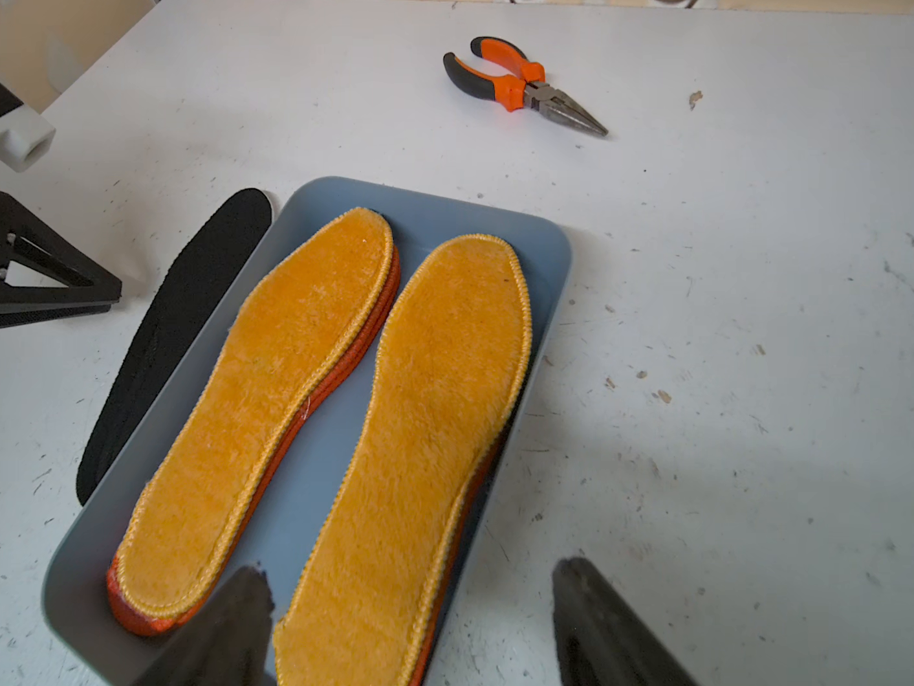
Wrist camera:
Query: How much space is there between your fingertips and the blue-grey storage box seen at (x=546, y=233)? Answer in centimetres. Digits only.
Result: 20.3
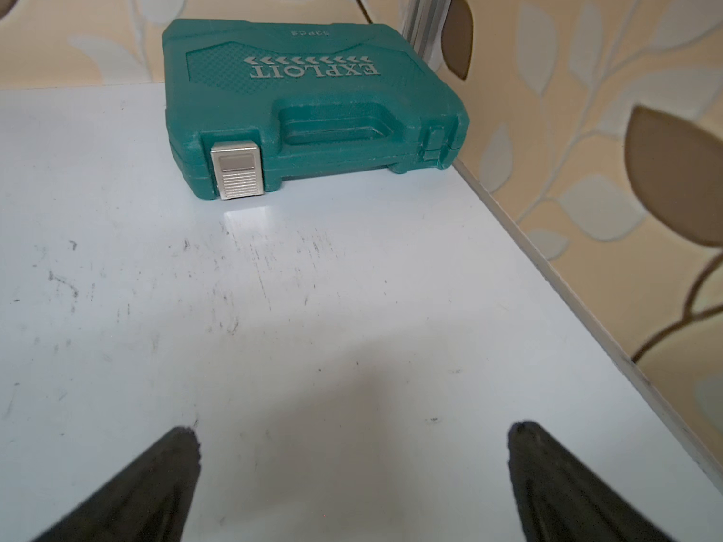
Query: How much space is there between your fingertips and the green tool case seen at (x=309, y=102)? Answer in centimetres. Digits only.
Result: 24.8
